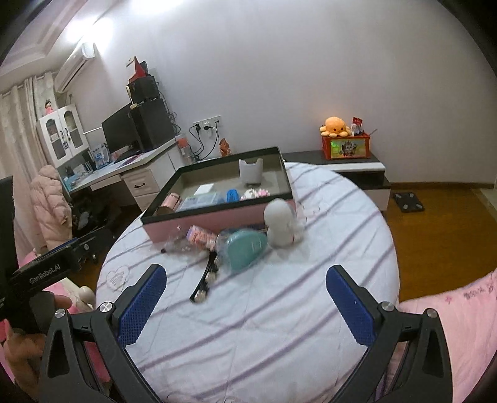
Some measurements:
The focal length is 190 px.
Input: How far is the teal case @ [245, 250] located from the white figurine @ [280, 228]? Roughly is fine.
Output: roughly 2 in
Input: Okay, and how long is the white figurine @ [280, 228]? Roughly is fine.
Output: roughly 3 in
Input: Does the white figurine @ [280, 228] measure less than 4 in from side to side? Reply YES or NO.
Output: YES
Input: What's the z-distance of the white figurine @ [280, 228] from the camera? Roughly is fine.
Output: roughly 10 in
